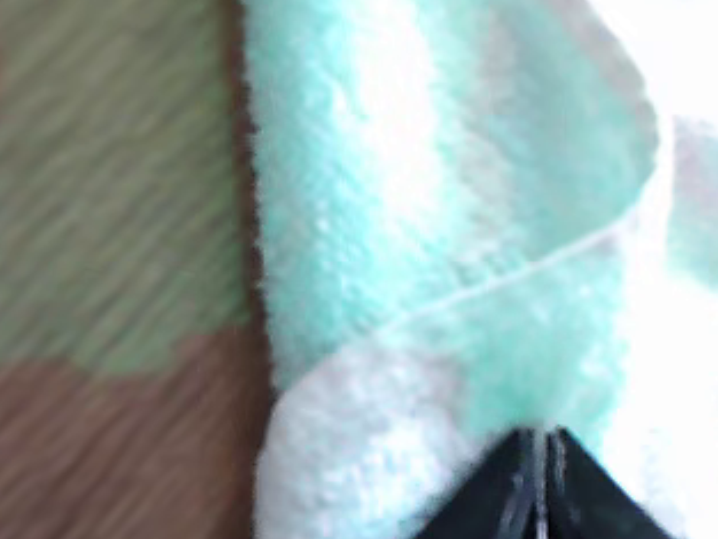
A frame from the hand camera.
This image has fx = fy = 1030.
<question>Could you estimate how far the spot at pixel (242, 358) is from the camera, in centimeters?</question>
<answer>12.8 cm</answer>
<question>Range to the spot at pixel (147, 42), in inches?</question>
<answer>5.0 in</answer>
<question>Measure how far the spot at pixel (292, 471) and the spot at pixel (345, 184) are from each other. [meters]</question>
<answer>0.034 m</answer>
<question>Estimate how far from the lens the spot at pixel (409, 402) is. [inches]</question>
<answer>4.8 in</answer>
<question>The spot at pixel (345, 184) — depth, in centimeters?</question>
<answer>12.6 cm</answer>
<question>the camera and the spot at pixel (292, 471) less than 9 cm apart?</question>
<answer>no</answer>
